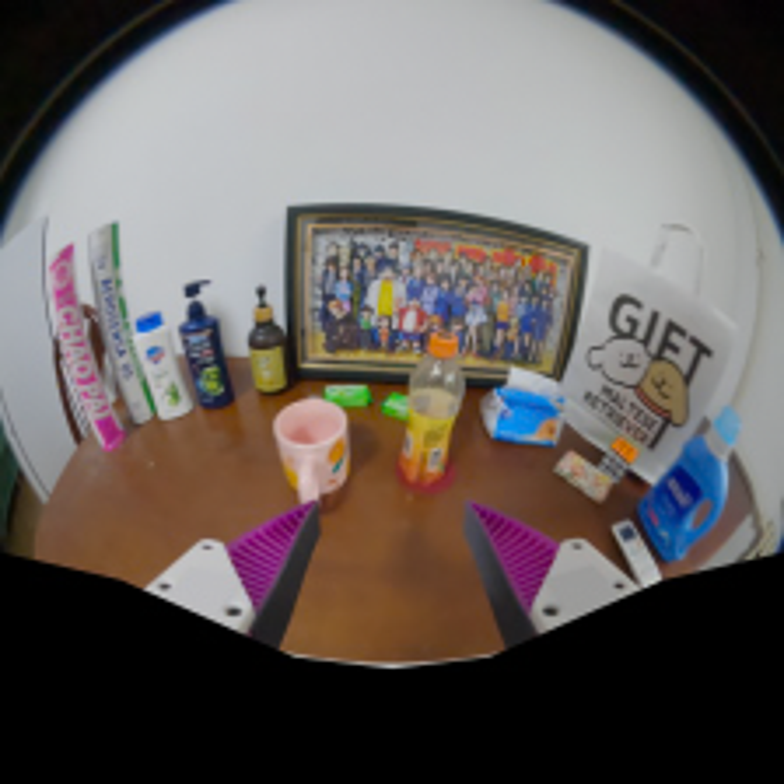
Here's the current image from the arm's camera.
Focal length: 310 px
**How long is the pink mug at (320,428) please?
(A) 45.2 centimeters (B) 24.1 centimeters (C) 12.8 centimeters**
(C) 12.8 centimeters

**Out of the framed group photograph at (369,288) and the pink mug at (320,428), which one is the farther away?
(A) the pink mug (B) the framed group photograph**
(B) the framed group photograph

